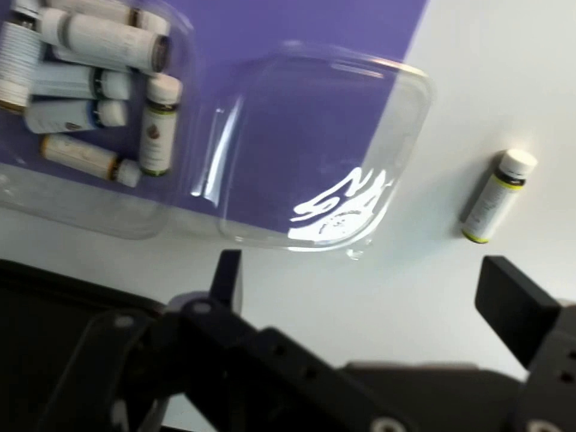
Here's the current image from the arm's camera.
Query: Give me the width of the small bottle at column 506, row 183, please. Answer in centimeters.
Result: 2.7
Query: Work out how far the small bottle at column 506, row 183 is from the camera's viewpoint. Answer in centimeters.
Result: 33.7
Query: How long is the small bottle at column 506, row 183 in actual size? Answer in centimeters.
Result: 8.3
